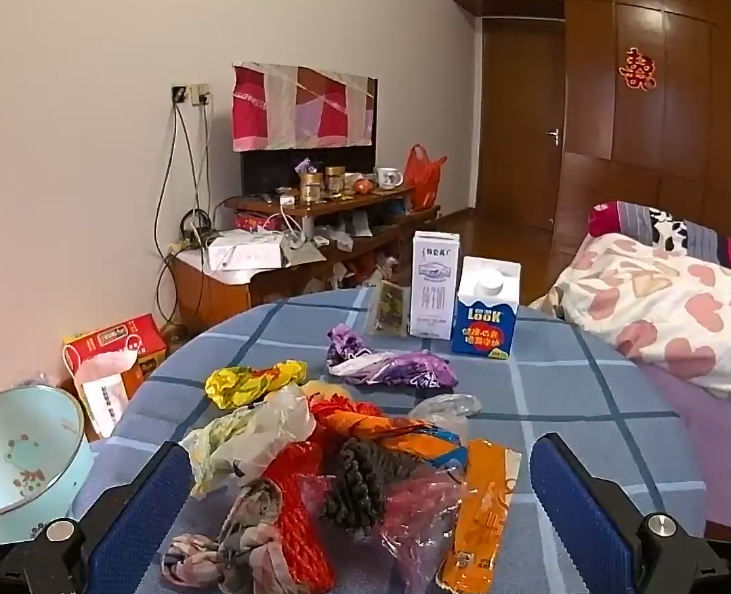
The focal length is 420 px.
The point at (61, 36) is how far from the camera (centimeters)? Depth: 92.8 cm.
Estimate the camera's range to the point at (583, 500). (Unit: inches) I'd estimate 2.9 in.
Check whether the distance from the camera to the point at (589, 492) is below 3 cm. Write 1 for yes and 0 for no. 0
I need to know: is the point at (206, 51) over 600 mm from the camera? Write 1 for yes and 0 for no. 1
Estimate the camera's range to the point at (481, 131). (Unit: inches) About 153.3 in from the camera.
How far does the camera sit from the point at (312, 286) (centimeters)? About 162.0 cm.
